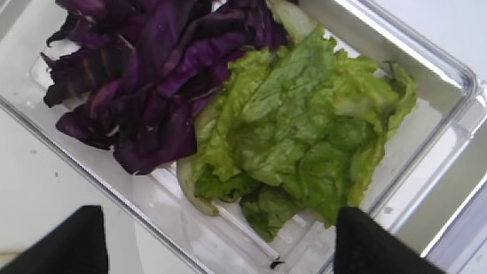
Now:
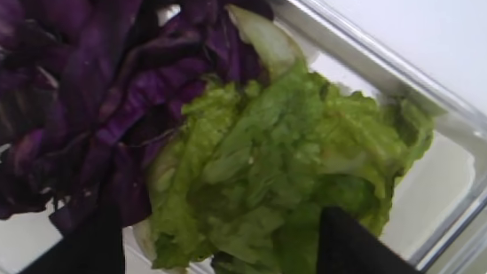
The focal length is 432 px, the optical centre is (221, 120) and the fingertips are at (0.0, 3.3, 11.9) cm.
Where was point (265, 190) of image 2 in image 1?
[290, 126]
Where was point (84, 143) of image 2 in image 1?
[149, 92]
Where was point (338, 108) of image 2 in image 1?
[346, 66]
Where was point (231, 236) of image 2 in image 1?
[262, 164]
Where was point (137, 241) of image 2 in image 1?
[180, 182]
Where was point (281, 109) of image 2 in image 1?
[304, 63]
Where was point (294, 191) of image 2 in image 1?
[312, 128]
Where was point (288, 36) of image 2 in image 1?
[309, 17]
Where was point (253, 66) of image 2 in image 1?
[281, 41]
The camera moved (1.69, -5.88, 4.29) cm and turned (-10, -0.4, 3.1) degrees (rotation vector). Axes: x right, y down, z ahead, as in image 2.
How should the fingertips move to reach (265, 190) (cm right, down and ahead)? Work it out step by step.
Same point in image 1: (290, 126)
Lens distortion: small
Corrected for the turn = (290, 126) rotated by (10, 0.4, -3.1) degrees = (292, 46)
Parallax in y = 46 − 190 = -144 px
Pixels from centre = 46 − 120 = -74 px
Depth = (focal length × move down − pixels from centre × move ahead) / parallax = (432 × (-5.88) − (-74) × 4.29) / (-144) = (-2540.16 − (-317.46)) / (-144) = -2222.7 / (-144) = 15.4 cm
Right of the camera = (x − centre x) × depth / focal length = (265 − 221) × 15.4 / 432 = 1.6 cm
Down from the camera = (y − centre y) × depth / focal length = (190 − 120) × 15.4 / 432 = 2.5 cm
Offset = (right, down, depth) − fingertips = (1.6, 2.5, 15.4) − (0.0, 3.3, 11.9) = (1.6, -0.8, 3.5) cm
Between the fingers? no
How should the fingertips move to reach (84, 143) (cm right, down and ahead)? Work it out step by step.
Same point in image 1: (149, 92)
Lens distortion: small
Corrected for the turn = (149, 92) rotated by (10, 0.4, -3.1) degrees = (147, 19)
Parallax in y = 19 − 143 = -124 px
Pixels from centre = 19 − 120 = -101 px
Depth = (focal length × move down − pixels from centre × move ahead) / parallax = (432 × (-5.88) − (-101) × 4.29) / (-124) = (-2540.16 − (-433.29)) / (-124) = -2106.87 / (-124) = 17.0 cm
Right of the camera = (x − centre x) × depth / focal length = (84 − 221) × 17.0 / 432 = -5.4 cm
Down from the camera = (y − centre y) × depth / focal length = (143 − 120) × 17.0 / 432 = 0.9 cm
Offset = (right, down, depth) − fingertips = (-5.4, 0.9, 17.0) − (0.0, 3.3, 11.9) = (-5.4, -2.4, 5.1) cm
Between the fingers? no
